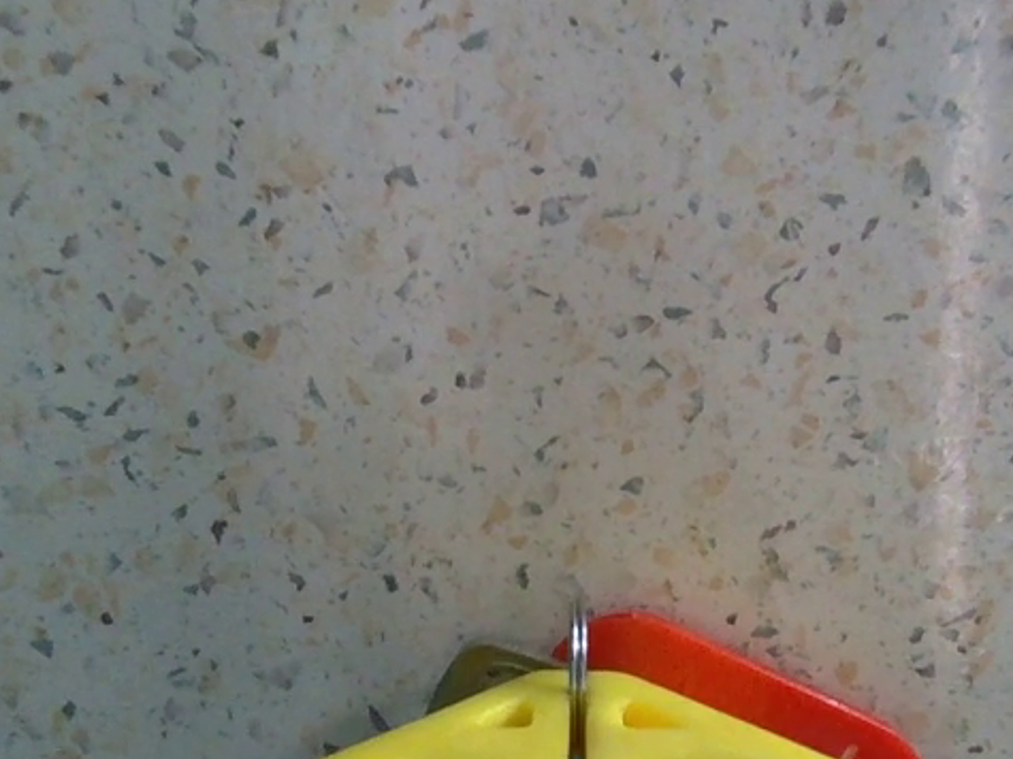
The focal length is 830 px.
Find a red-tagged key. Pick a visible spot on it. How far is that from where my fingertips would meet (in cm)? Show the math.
Where the fingertips would meet: pixel (578, 717), depth ~ 9.3 cm
Red-tagged key: pixel (738, 687), depth ~ 9.8 cm
Ahead = object depth - fingertip depth = 9.8 - 9.3 = 0.5 cm
Right of the fingertips ~ 1.9 cm
Down from the fingertips ~ -0.2 cm
Straight-line distance = sqrt(ahead**2 + right**2 + down**2) = sqrt(0.5**2 + 1.9**2 + (-0.2)**2) = 2.0 cm
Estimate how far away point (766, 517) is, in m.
0.099
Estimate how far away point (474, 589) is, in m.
0.100
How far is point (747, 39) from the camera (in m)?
0.093
